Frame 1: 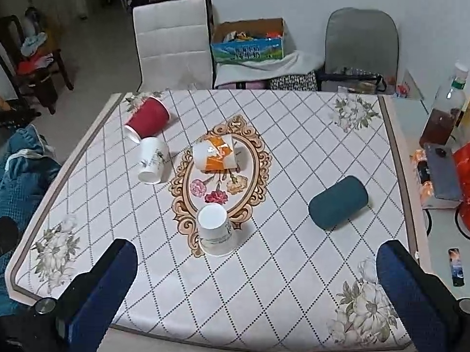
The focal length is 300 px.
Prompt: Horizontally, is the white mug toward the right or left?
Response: left

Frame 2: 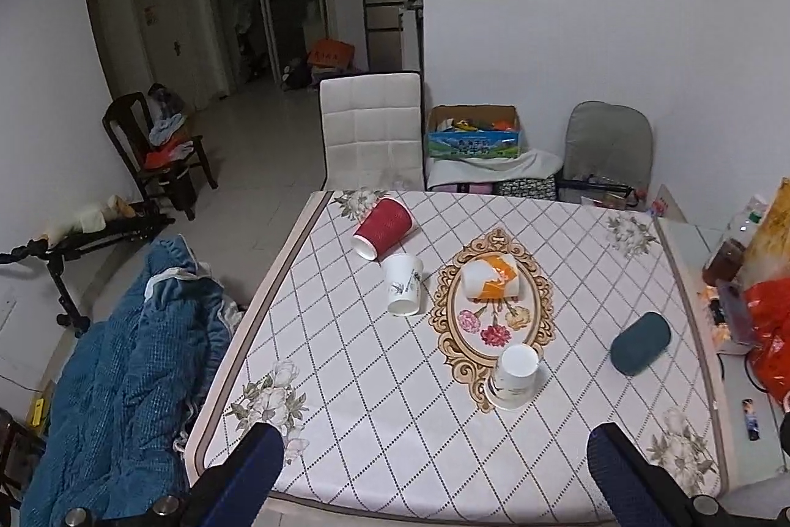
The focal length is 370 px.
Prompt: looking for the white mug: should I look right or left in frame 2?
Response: right

